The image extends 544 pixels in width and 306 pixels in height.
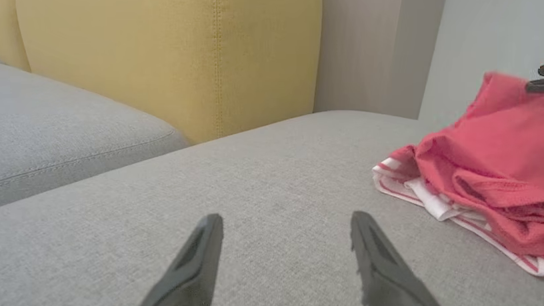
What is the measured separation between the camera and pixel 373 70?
27.21 inches

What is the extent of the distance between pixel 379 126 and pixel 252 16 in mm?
284

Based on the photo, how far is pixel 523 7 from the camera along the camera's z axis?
68.5 centimetres

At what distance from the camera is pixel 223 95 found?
594 millimetres

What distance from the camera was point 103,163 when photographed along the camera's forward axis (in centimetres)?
46.4

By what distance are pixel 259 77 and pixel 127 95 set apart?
0.322 m

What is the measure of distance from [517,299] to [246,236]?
0.538 ft

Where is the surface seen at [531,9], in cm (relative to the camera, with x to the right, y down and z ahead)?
(53.9, -30.0, 67.5)

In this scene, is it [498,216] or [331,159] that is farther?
[331,159]

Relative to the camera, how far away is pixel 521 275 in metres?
0.186

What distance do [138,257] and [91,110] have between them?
1.591ft

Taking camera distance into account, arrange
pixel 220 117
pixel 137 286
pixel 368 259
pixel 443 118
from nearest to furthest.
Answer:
pixel 368 259, pixel 137 286, pixel 220 117, pixel 443 118

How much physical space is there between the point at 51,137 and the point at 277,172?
0.345 metres

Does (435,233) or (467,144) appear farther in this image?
(467,144)

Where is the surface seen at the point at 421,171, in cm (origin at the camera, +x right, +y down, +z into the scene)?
(11.8, 1.5, 25.2)

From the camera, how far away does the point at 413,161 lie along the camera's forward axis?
10.07 inches

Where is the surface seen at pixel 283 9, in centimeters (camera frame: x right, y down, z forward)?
(2.2, -25.8, 62.5)

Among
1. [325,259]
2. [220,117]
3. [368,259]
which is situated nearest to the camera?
[368,259]

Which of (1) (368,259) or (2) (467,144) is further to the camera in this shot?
(2) (467,144)

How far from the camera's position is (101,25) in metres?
0.774

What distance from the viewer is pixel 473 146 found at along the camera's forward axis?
0.817 feet

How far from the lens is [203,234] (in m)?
0.091

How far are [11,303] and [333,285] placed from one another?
16.0 cm
